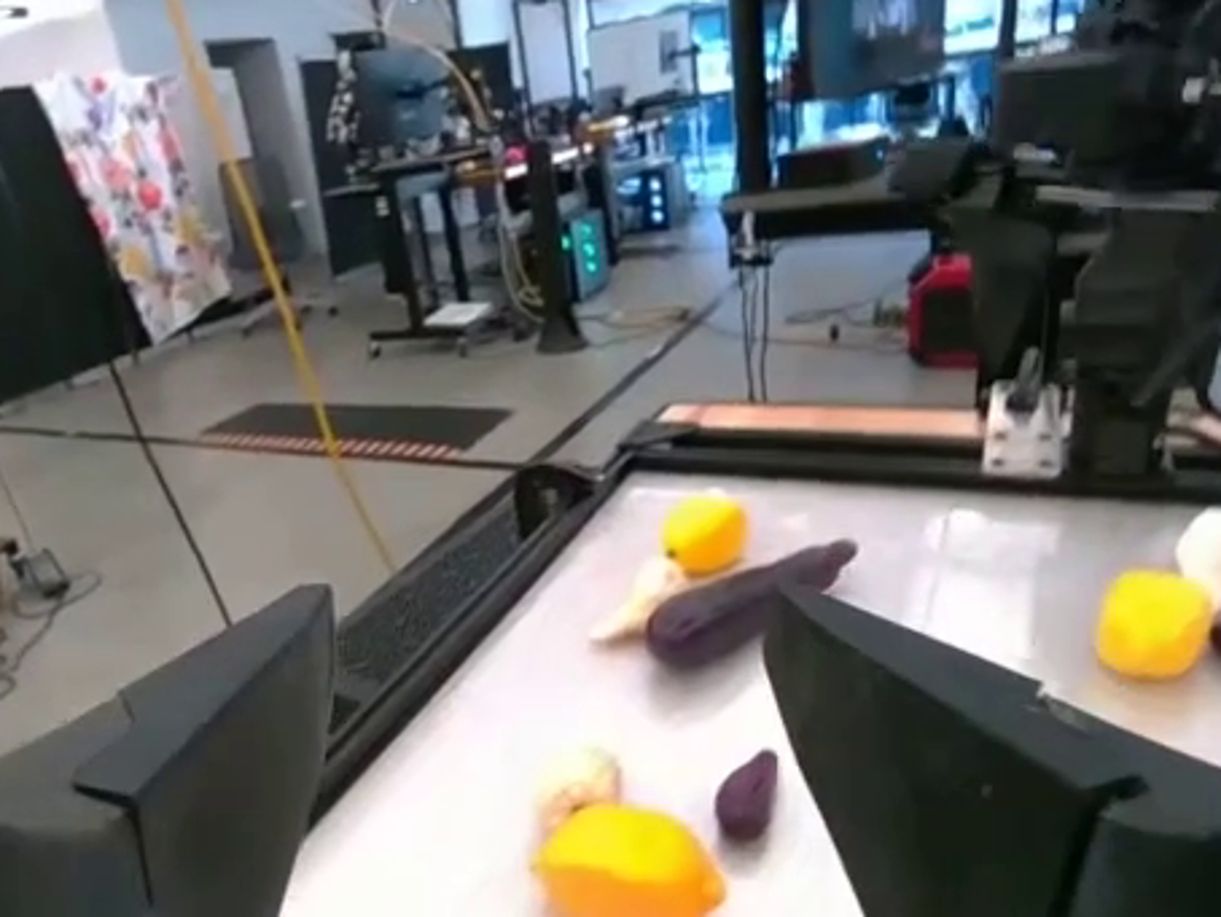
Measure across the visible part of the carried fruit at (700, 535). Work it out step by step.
True span ~ 5.7 cm
Edge pixels: (665, 535), (746, 535)
Span in pixels = 746 - 665 = 81 px
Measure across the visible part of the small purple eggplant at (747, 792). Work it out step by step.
True span ~ 3.4 cm
Edge pixels: (747, 765), (747, 840)
Span in pixels = 840 - 765 = 75 px
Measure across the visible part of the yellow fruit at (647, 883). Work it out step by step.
True span ~ 6.7 cm
Edge pixels: (553, 836), (707, 913)
Span in pixels = sqrt((707 - 553)**2 + (913 - 836)**2) = 172 px
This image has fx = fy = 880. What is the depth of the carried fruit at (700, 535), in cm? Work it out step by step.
Distance from the camera = focal length * true span / span in pixels = 880 * 5.7 / 81 = 61.9 cm
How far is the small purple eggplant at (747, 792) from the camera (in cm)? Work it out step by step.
Distance from the camera = focal length * true span / span in pixels = 880 * 3.4 / 75 = 39.9 cm
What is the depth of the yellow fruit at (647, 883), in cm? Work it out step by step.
Distance from the camera = focal length * true span / span in pixels = 880 * 6.7 / 172 = 34.3 cm
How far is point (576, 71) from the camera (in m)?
5.155
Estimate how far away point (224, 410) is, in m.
4.397
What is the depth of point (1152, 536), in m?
0.563
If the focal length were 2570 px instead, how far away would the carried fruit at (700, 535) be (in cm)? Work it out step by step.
Distance from the camera = focal length * true span / span in pixels = 2570 * 5.7 / 81 = 180.9 cm
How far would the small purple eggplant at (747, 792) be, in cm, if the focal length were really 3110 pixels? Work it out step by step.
Distance from the camera = focal length * true span / span in pixels = 3110 * 3.4 / 75 = 141.0 cm
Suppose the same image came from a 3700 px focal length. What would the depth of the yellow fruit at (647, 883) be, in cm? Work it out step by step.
Distance from the camera = focal length * true span / span in pixels = 3700 * 6.7 / 172 = 144.1 cm
